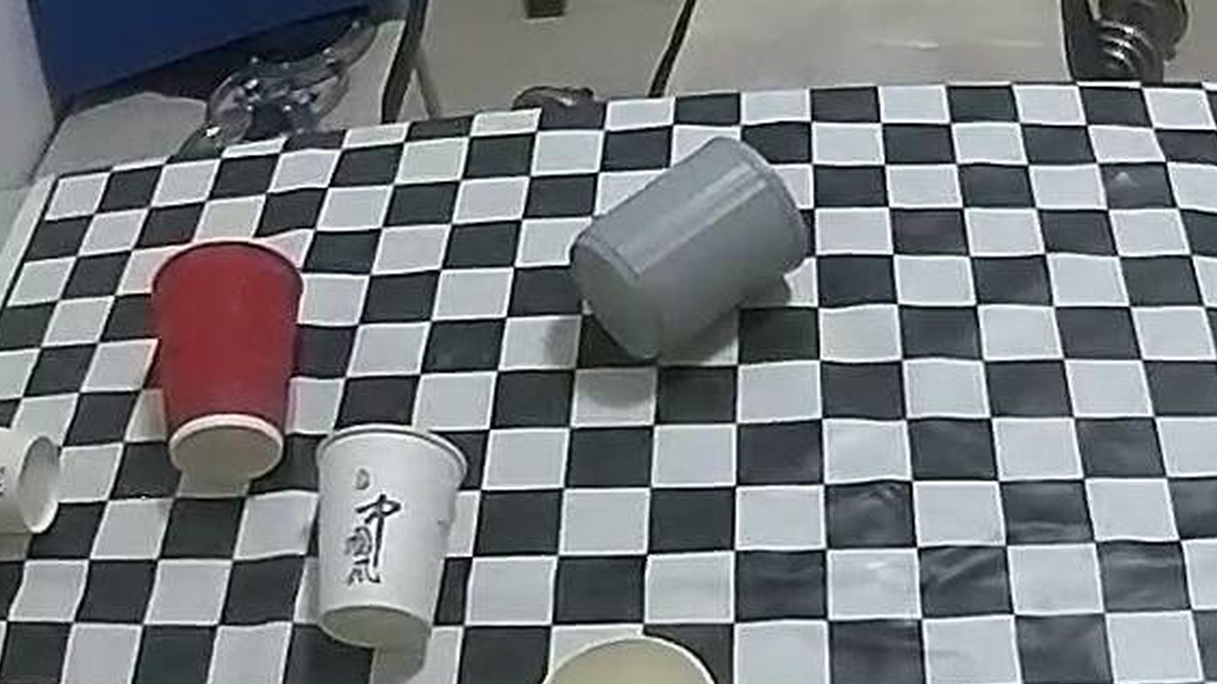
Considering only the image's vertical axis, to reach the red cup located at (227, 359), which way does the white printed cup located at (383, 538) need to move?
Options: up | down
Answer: up
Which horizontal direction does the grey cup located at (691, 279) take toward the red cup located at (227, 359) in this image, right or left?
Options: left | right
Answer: left
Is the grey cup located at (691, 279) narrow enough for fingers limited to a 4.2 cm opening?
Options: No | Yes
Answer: No
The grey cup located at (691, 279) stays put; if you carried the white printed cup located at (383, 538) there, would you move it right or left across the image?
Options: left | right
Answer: right
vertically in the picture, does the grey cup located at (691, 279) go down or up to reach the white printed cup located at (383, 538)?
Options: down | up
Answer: down
